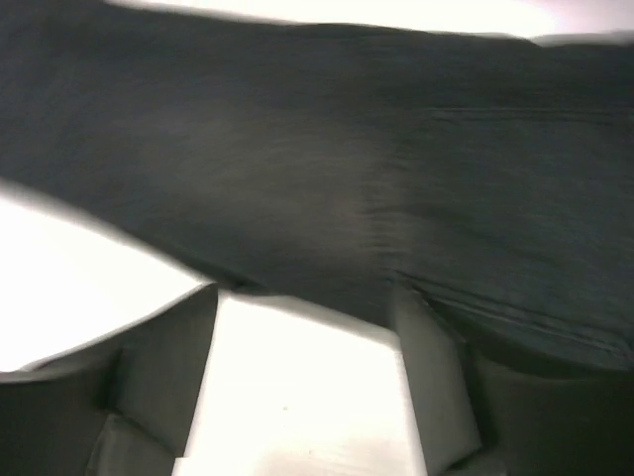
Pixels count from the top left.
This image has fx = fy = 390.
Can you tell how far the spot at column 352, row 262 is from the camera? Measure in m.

approx. 0.24 m

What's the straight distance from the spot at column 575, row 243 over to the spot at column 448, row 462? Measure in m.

approx. 0.18 m

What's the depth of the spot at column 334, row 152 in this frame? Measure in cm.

approx. 26 cm

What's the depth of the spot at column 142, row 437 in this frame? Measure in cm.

approx. 8 cm

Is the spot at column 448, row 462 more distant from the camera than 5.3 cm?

yep

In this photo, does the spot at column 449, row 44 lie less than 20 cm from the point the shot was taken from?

nope

